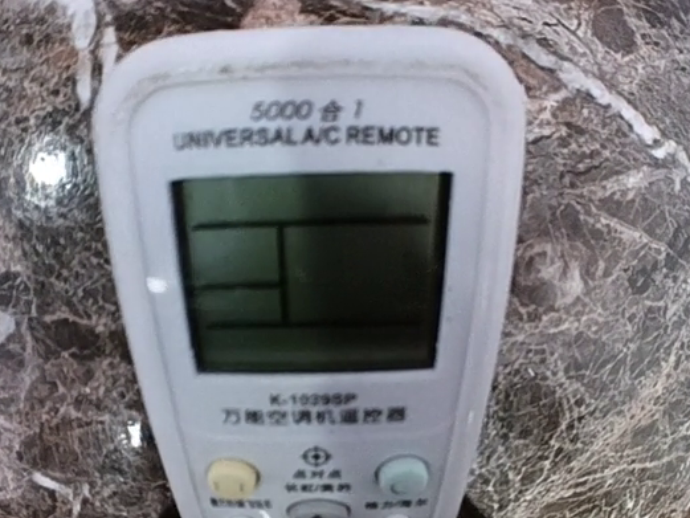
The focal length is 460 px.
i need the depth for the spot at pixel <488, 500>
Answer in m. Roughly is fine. The distance from the camera to the spot at pixel <488, 500> is 0.11 meters.
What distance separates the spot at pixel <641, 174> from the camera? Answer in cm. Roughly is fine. From where the picture was taken, the spot at pixel <641, 174> is about 10 centimeters away.
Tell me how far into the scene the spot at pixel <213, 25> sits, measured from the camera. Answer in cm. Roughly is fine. The distance from the camera to the spot at pixel <213, 25> is 8 centimeters.
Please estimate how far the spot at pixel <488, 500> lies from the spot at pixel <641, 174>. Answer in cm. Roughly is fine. The direct distance between the spot at pixel <488, 500> and the spot at pixel <641, 174> works out to 10 centimeters.
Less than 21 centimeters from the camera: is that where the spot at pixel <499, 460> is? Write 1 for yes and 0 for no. 1
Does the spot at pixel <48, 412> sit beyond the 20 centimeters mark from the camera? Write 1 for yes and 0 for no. 0
